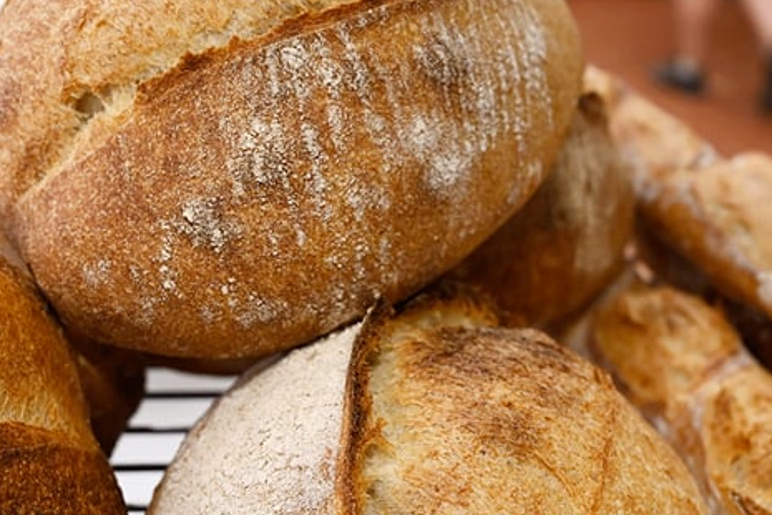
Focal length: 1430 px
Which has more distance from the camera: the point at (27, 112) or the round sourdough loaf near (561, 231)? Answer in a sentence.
Of the round sourdough loaf near (561, 231) and the point at (27, 112), the one sitting further away is the round sourdough loaf near (561, 231).
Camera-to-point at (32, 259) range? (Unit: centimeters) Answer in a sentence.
As far as I can tell, the point at (32, 259) is 57.8 cm from the camera.
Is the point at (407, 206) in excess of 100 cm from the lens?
No
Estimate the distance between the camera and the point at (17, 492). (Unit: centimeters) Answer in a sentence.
The distance between the lens and the point at (17, 492) is 52.9 cm.
